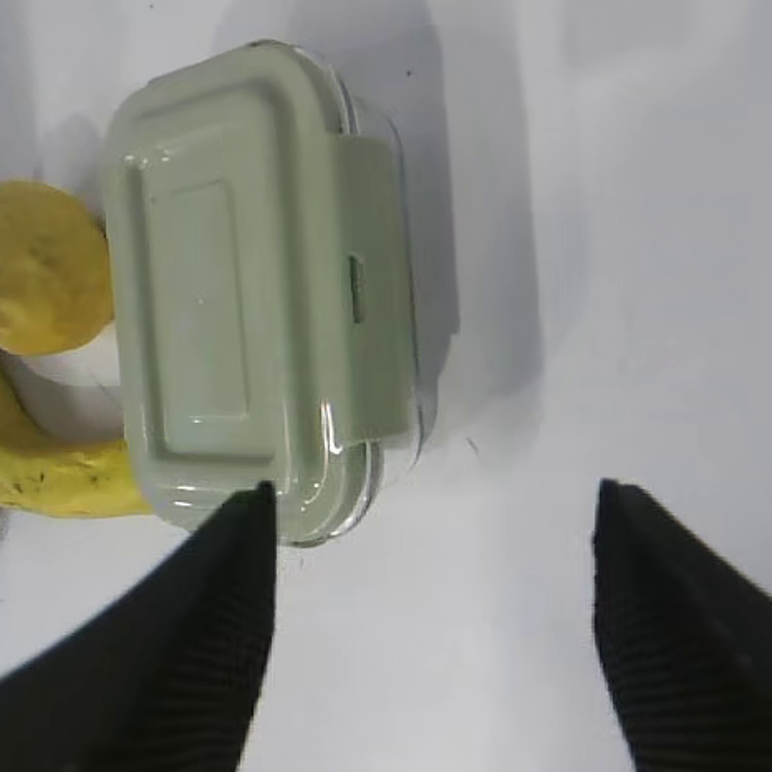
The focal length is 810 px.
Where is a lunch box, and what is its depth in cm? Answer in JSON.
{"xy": [262, 282], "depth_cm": 22.8}
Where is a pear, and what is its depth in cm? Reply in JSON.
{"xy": [12, 275], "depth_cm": 31.9}
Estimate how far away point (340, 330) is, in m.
0.22
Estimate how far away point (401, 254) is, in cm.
23.8
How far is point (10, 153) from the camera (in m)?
0.40
